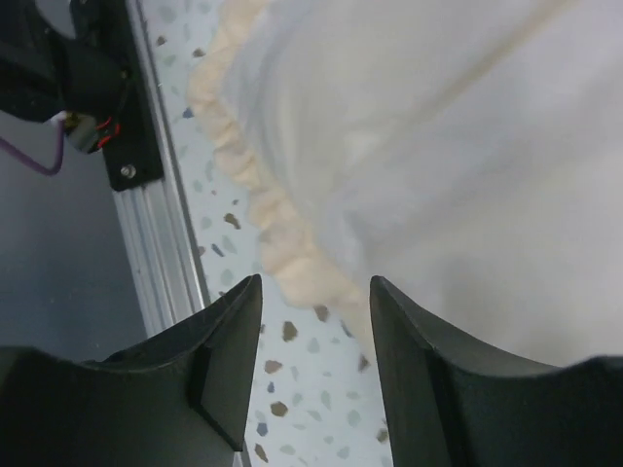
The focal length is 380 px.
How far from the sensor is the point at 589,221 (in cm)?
15.7

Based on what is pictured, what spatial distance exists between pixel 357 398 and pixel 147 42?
14.85 inches

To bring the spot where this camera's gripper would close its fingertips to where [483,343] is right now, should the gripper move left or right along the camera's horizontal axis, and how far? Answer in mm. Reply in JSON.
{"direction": "right", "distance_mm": 37}

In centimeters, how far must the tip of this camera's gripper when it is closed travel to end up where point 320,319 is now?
17.4

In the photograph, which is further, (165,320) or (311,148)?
(165,320)

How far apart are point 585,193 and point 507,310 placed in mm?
61

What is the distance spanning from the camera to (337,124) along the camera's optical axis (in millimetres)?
204

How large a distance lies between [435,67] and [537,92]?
4.5 centimetres

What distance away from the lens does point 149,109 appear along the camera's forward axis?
366 mm

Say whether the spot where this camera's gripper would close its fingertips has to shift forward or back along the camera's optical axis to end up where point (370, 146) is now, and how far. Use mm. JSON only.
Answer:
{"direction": "forward", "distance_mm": 45}

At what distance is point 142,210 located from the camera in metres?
0.39

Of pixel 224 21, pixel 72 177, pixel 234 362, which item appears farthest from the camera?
pixel 72 177

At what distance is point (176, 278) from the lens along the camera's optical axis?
383 millimetres

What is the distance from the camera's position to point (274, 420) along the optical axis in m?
0.35

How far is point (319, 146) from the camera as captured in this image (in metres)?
0.21

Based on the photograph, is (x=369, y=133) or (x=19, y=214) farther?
(x=19, y=214)

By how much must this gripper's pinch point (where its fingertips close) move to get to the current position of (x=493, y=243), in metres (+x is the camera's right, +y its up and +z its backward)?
(0.081, 0.016, -0.025)

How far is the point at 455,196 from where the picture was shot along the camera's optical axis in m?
0.18

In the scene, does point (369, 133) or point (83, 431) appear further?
point (369, 133)

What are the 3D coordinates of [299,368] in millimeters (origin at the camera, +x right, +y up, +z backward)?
(-17, -112, -333)

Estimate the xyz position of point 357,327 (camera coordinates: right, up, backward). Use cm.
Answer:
(2.5, -5.7, -25.1)

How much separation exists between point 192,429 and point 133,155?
1.194 ft

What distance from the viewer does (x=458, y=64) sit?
16.8 cm

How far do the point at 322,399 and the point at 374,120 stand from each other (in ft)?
0.79

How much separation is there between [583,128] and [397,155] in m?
0.08

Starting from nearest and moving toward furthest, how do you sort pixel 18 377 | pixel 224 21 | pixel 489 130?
pixel 18 377 → pixel 489 130 → pixel 224 21

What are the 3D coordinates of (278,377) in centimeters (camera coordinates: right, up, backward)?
(-3.6, -12.5, -34.4)
